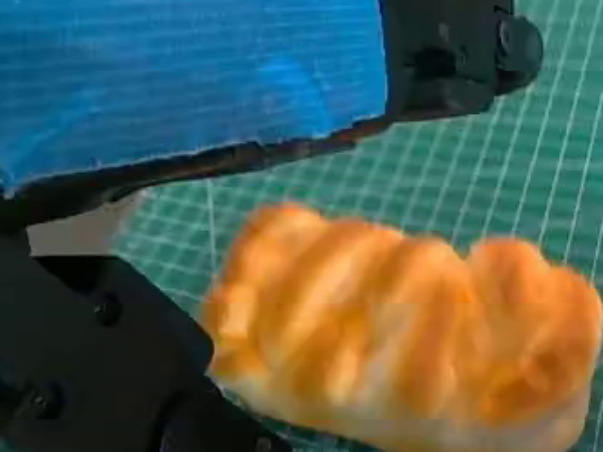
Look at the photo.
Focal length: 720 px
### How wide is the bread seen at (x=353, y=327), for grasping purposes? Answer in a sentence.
To fit around the bread seen at (x=353, y=327), the fingers should spread 5.7 centimeters.

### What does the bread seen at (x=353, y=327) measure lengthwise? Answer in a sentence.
The length of the bread seen at (x=353, y=327) is about 10.7 centimeters.

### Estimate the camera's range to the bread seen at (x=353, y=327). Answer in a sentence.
From where the picture was taken, the bread seen at (x=353, y=327) is about 18.8 centimeters away.

